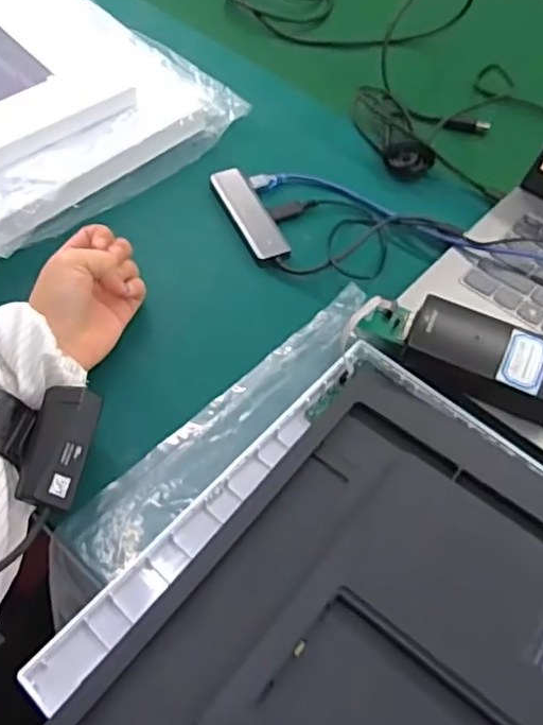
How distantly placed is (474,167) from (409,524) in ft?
1.390

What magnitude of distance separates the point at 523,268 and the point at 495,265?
21 millimetres

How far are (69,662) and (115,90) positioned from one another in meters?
0.445

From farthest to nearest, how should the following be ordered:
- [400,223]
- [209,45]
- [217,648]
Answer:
1. [209,45]
2. [400,223]
3. [217,648]

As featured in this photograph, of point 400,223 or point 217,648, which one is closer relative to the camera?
point 217,648

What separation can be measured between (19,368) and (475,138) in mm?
515

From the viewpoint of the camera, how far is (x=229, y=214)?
0.551 m

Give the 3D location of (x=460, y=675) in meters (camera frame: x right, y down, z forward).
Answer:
(0.093, 0.161, 0.374)

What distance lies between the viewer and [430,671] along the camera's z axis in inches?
14.72

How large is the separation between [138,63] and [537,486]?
0.470 meters

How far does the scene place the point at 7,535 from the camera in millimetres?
354

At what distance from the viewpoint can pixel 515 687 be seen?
14.65 inches

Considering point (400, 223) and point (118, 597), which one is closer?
point (118, 597)

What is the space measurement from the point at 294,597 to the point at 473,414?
0.589ft

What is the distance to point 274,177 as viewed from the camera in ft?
1.923

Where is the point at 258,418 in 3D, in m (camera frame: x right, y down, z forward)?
(-0.013, 0.037, 0.459)

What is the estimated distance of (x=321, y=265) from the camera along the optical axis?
20.78 inches

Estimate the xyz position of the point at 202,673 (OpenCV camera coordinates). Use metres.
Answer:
(-0.039, 0.159, 0.349)

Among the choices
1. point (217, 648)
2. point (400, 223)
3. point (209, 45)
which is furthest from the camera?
point (209, 45)

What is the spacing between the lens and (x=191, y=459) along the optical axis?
17.32 inches

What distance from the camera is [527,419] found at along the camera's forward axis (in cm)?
47.6

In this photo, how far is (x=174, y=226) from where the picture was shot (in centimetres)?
53.7

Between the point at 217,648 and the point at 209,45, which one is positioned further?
the point at 209,45
